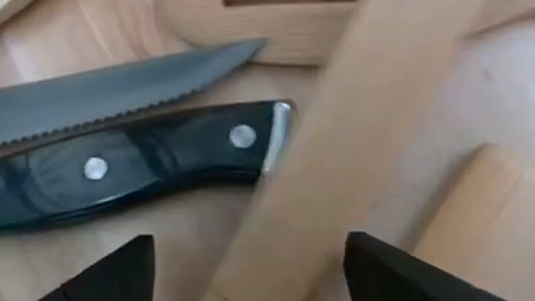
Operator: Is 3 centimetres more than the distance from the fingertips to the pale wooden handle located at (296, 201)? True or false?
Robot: true
